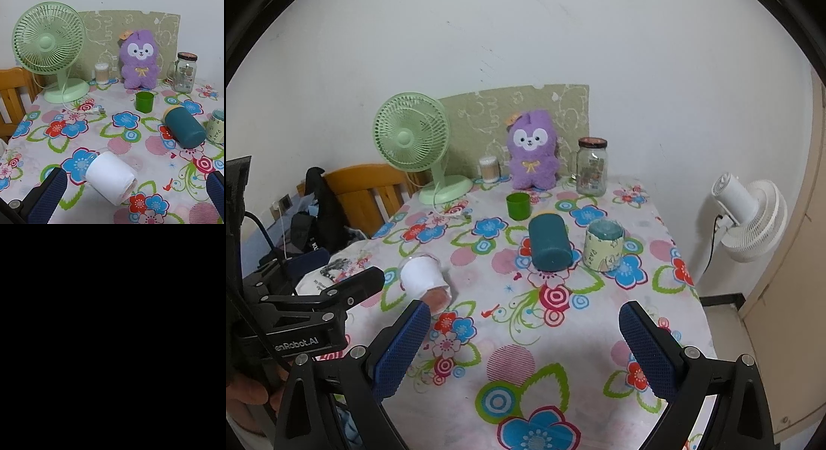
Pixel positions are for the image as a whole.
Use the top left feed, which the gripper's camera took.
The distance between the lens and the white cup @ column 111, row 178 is 23.3 centimeters.
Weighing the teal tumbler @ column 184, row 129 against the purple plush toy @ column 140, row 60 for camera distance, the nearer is the teal tumbler.
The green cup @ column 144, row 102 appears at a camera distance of 45.6 centimeters.
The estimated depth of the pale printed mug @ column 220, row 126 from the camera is 35.0 centimeters.
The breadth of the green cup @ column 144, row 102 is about 5.0 centimeters.
